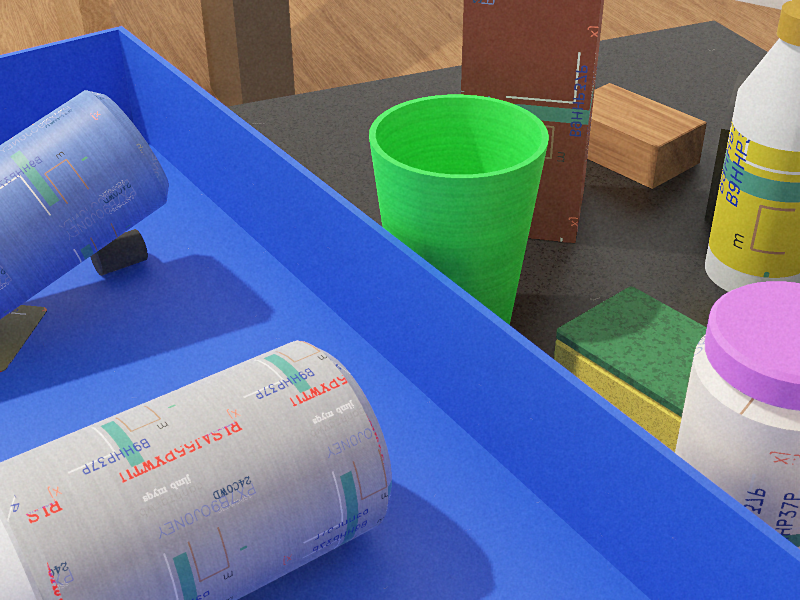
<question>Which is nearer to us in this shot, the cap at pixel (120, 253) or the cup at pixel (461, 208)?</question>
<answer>The cup.</answer>
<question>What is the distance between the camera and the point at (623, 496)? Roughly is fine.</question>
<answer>About 16 inches.</answer>
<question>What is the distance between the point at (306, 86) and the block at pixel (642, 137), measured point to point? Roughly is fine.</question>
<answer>About 65 inches.</answer>
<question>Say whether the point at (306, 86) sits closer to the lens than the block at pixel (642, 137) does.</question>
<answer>No.</answer>
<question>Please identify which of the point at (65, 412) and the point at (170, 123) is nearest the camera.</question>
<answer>The point at (65, 412).</answer>
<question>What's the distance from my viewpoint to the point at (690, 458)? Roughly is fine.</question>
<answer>About 16 inches.</answer>
